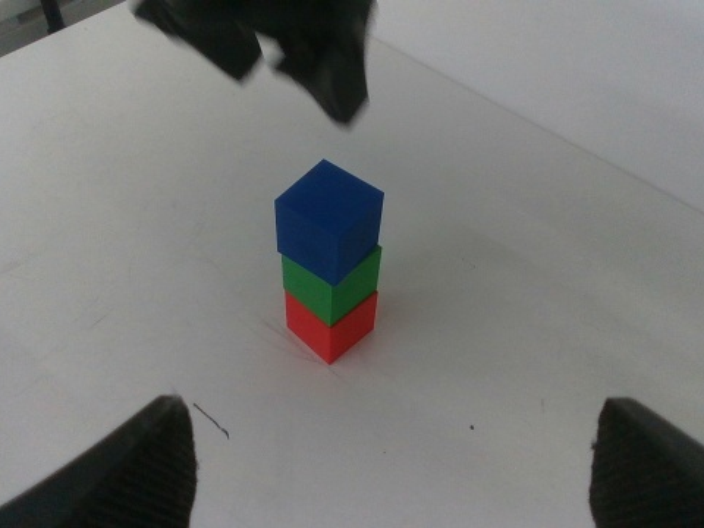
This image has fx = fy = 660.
> Which one is more distant from the lens: the point at (563,474) or the point at (409,46)?
I think the point at (409,46).
> Estimate the real-world distance between the point at (543,213) and the point at (103,25).
Just about 0.540 metres.
> How far from the camera would you say the point at (467,298) is?
Around 0.563 metres.
> what depth is the point at (187,154) at
Roughly 0.649 metres from the viewpoint.
> If you stretched a string from the point at (563,474) straight to the point at (409,46), how long would it be?
I'd say 0.534 metres.
